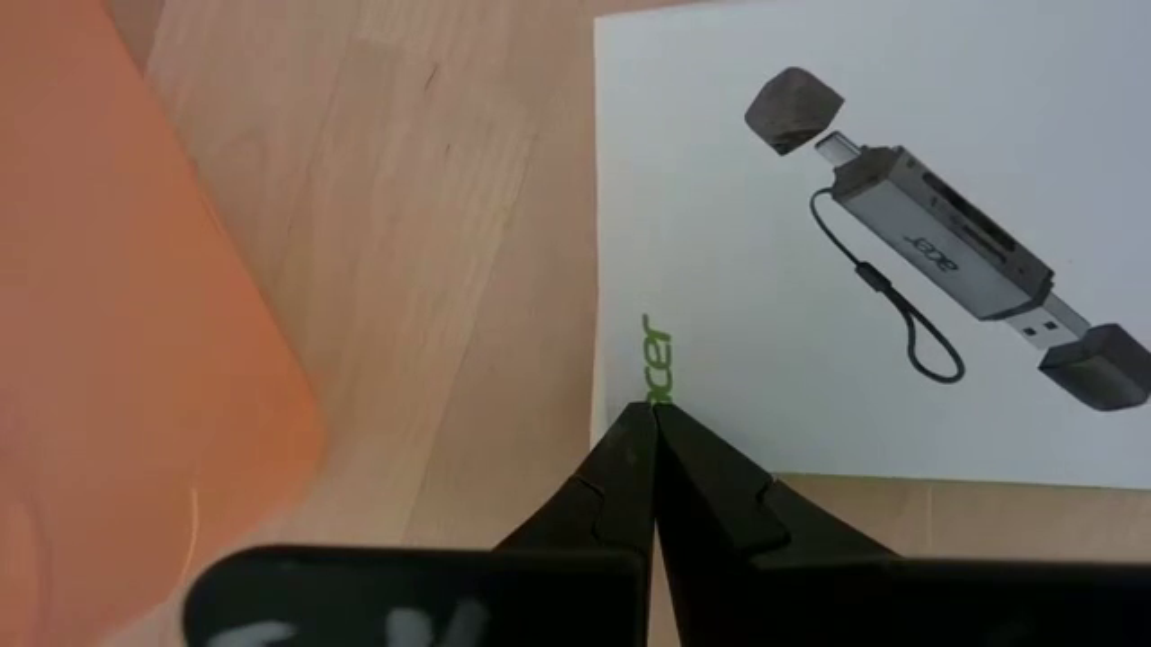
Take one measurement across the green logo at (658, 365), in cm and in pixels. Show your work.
True size ≈ 1.2 cm
Edges: (657, 329), (659, 401)
Size in the image = √((659 - 657)² + (401 - 329)²) = 72 px
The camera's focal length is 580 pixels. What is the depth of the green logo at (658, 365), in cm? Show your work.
Distance from the camera = focal length × true size / size in the image = 580 × 1.2 / 72 = 9.7 cm
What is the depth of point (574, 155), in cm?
11.7
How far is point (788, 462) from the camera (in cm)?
9.6
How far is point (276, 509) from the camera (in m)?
0.122
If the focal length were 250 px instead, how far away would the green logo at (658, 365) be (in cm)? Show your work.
Distance from the camera = focal length × true size / size in the image = 250 × 1.2 / 72 = 4.2 cm
